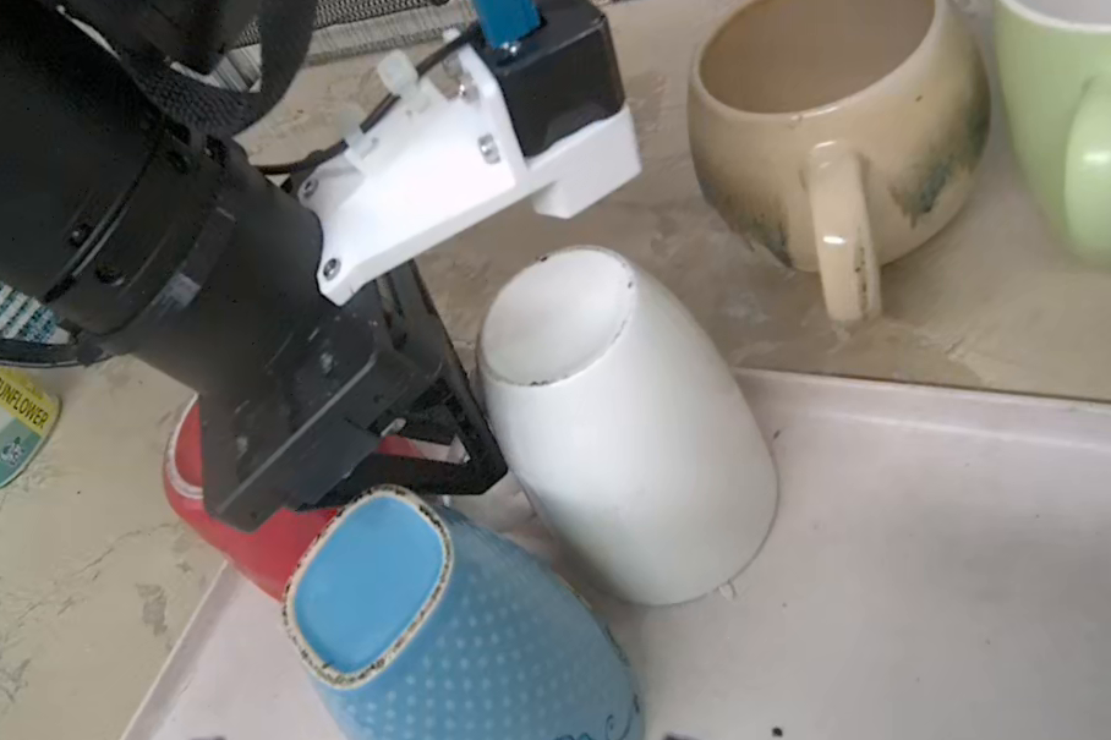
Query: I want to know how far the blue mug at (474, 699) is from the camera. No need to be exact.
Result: 9in, roughly.
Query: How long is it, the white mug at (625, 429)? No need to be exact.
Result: It's 5in long.
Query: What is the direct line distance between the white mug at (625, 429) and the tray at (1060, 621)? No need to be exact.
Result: About 5in.
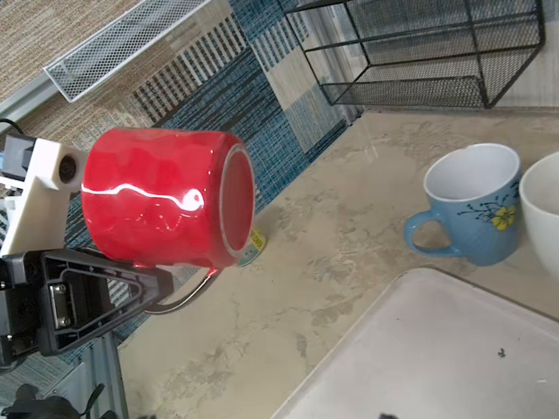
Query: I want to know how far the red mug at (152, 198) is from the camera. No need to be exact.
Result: 8in, roughly.
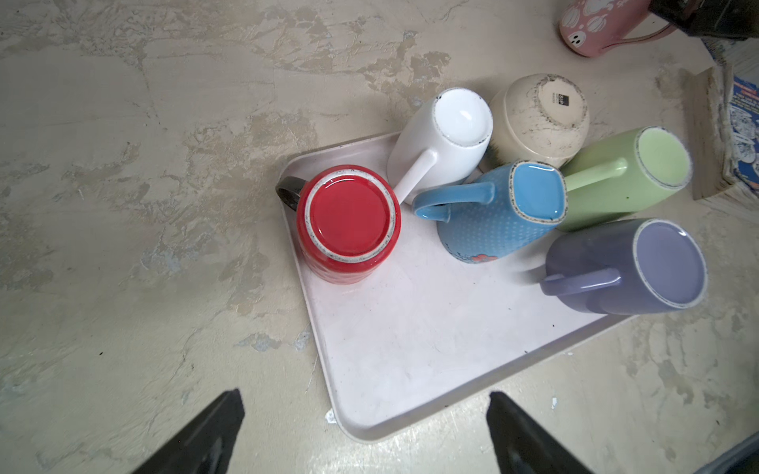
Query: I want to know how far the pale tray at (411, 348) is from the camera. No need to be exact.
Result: 10in, roughly.
